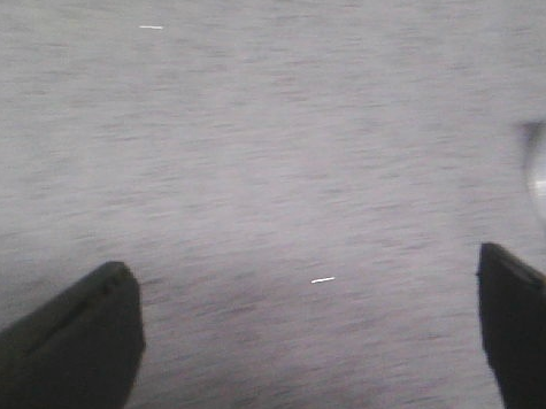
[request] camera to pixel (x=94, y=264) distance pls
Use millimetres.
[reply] It's 224 mm away.
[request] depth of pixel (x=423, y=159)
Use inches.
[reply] I'd estimate 11.0 in.
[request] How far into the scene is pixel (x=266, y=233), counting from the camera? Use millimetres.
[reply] I'd say 246 mm.
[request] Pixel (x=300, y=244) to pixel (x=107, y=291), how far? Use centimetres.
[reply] My estimate is 15.5 cm.
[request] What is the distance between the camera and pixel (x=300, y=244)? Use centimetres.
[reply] Somewhere near 24.8 cm.
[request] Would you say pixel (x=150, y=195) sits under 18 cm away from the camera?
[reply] No
